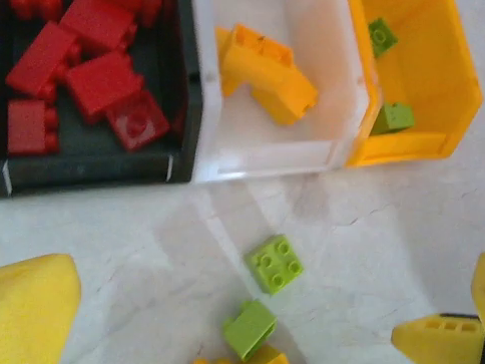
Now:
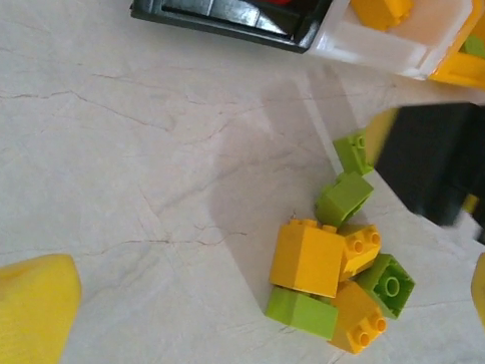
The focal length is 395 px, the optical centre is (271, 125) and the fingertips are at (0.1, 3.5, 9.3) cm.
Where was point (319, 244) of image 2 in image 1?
out of view
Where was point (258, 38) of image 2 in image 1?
[133, 184]
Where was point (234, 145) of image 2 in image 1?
[127, 292]
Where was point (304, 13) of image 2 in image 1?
[174, 152]
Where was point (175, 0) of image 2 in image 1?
[30, 176]
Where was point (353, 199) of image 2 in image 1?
[254, 332]
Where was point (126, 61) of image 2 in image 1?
out of view
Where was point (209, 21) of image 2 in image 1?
[74, 185]
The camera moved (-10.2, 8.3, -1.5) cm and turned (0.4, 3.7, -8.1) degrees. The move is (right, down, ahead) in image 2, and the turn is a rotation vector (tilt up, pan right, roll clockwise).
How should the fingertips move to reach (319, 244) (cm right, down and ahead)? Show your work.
Match in image 1: out of view, so can't triangulate
Depth ~ 24.6 cm
Right of the camera = (x - centre x) * depth / focal length = (319 - 271) * 24.6 / 395 = 3.0 cm
Down from the camera = (y - centre y) * depth / focal length = (244 - 125) * 24.6 / 395 = 7.4 cm
Offset = (right, down, depth) - fingertips = (3.0, 7.4, 24.6) - (0.1, 3.5, 9.3) = (2.9, 3.9, 15.3) cm
Would closing now pinch that exact spot? no
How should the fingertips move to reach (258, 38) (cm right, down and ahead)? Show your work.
Match in image 1: (133, 184)
Lens distortion: small
Corrected for the turn = (133, 184) rotated by (-0.4, -3.7, 8.1) degrees = (96, 166)
Disparity in x = 96 - 258 = -162 px
Pixels from centre = 96 - 271 = -175 px
Depth = (focal length * move right - pixels from centre * move ahead) / disparity = (395 * (-10.2) - (-175) * (-1.5)) / (-162) = (-4029 - 262.5) / (-162) = -4291.5 / (-162) = 26.5 cm
Right of the camera = (x - centre x) * depth / focal length = (258 - 271) * 26.5 / 395 = -0.9 cm
Down from the camera = (y - centre y) * depth / focal length = (38 - 125) * 26.5 / 395 = -5.8 cm
Offset = (right, down, depth) - fingertips = (-0.9, -5.8, 26.5) - (0.1, 3.5, 9.3) = (-1.0, -9.3, 17.2) cm
Would closing now pinch that exact spot? no
